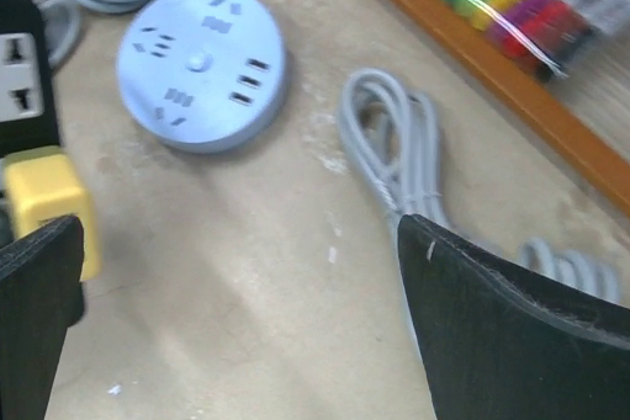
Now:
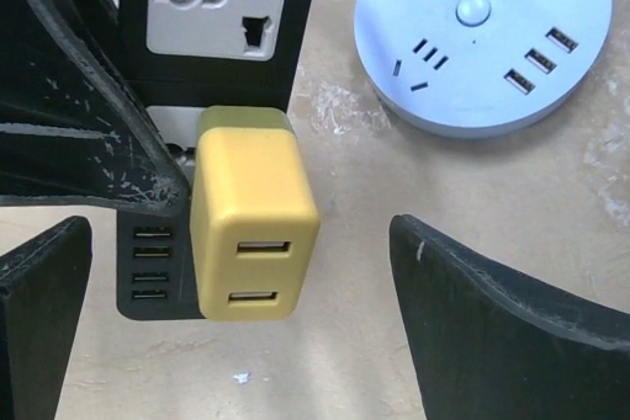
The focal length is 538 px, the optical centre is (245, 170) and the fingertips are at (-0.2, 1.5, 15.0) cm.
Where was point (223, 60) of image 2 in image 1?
[7, 123]
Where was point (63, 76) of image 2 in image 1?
out of view
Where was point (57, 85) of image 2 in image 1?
out of view
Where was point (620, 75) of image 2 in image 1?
[310, 79]
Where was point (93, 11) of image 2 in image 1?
out of view
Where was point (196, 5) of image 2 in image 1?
out of view
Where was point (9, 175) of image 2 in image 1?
out of view
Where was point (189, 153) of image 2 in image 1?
[2, 195]
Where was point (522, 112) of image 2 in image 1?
[250, 117]
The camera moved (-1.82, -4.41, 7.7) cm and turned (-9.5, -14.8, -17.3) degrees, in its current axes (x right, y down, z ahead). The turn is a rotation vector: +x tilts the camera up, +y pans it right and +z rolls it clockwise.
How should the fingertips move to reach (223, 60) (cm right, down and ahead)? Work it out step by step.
In image 1: (7, 123)
Lens distortion: small
Without the rotation = (7, 123) rotated by (9.5, 14.8, 17.3) degrees = (188, -8)
Disparity in y = -8 − 60 = -68 px
Pixels from centre = -8 − 170 = -178 px
Depth = (focal length × move down − pixels from centre × move ahead) / disparity = (538 × (-4.41) − (-178) × 7.7) / (-68) = (-2372.58 − (-1370.6)) / (-68) = -1001.98 / (-68) = 14.7 cm
Right of the camera = (x − centre x) × depth / focal length = (223 − 245) × 14.7 / 538 = -0.6 cm
Down from the camera = (y − centre y) × depth / focal length = (60 − 170) × 14.7 / 538 = -3.0 cm
Offset = (right, down, depth) − fingertips = (-0.6, -3.0, 14.7) − (-0.2, 1.5, 15.0) = (-0.4, -4.5, -0.3) cm
Between the fingers? no
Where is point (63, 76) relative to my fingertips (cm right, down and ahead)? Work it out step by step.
In image 1: out of view, so can't triangulate
Depth ≈ 13.0 cm
Right of the camera = (x − centre x) × depth / focal length = (63 − 245) × 13.0 / 538 = -4.4 cm
Down from the camera = (y − centre y) × depth / focal length = (76 − 170) × 13.0 / 538 = -2.3 cm
Offset = (right, down, depth) − fingertips = (-4.4, -2.3, 13.0) − (-0.2, 1.5, 15.0) = (-4.2, -3.8, -2.0) cm
Between the fingers? no
